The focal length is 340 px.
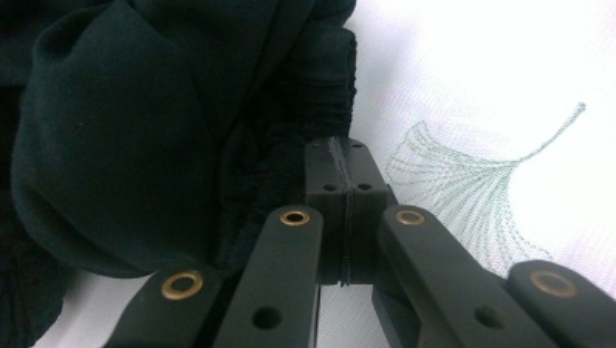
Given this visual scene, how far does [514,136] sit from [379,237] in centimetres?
7.3

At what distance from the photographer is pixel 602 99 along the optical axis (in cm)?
11.1

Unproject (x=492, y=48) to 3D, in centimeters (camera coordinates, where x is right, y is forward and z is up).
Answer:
(7.4, 13.3, 5.0)

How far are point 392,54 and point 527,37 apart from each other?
0.052 m

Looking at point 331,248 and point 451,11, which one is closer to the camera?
point 331,248

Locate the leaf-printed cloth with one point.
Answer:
[479,170]

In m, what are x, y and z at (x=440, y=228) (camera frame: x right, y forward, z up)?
(0.028, 0.071, -0.011)

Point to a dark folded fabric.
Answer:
(138, 132)

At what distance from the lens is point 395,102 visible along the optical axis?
0.469ft

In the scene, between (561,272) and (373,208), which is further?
(373,208)

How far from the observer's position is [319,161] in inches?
3.94

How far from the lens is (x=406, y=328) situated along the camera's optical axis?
6.8cm

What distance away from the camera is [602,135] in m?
0.106

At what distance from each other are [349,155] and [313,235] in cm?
4.0

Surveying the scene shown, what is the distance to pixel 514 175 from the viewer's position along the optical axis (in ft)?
0.365

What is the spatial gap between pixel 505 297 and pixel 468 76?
10.5 centimetres

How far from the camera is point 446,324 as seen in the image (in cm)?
4.8

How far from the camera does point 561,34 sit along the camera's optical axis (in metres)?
0.126

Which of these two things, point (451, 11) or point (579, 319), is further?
point (451, 11)
